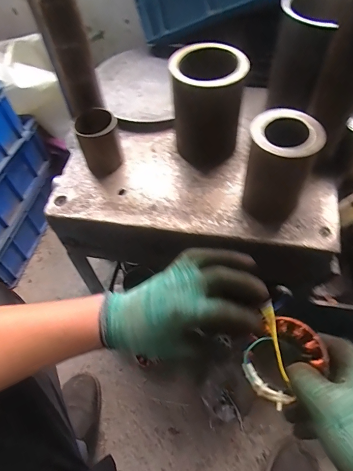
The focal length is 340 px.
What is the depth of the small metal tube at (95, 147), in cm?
58.2
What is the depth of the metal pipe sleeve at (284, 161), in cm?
48.4
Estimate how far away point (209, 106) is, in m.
0.51
